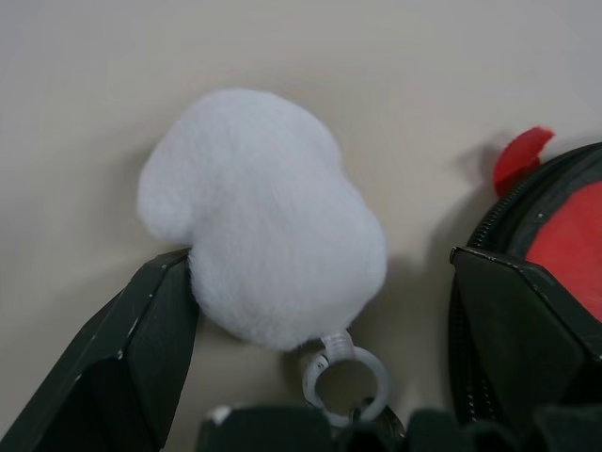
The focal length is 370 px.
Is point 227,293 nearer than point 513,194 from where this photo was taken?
Yes

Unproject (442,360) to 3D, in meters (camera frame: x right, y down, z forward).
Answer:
(0.039, 0.037, 0.102)

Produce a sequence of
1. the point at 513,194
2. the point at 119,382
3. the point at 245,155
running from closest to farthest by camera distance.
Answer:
the point at 119,382 < the point at 245,155 < the point at 513,194

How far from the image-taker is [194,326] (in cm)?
8.5

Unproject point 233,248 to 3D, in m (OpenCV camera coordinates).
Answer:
(-0.014, 0.004, 0.079)

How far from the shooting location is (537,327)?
2.68 inches

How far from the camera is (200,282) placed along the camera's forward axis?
81 mm

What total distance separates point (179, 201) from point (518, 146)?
0.364 ft

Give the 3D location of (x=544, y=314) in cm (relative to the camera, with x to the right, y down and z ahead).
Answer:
(4.4, 1.6, 6.7)

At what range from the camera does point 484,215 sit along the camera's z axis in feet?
0.398

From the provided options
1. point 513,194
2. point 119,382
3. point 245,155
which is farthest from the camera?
point 513,194

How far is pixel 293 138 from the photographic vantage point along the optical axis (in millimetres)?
88

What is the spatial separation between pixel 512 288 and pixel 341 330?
0.039 meters

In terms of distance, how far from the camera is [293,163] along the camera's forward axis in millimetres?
84

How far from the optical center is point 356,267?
0.284ft

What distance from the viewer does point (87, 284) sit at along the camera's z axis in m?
0.099

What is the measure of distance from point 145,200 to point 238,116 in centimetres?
3.0

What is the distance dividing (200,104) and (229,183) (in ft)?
0.077

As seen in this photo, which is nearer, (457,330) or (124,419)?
(124,419)

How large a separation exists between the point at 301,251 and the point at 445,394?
5.8 centimetres

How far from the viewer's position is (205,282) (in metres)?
0.080

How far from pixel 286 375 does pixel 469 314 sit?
0.160 feet

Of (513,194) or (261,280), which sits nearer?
(261,280)
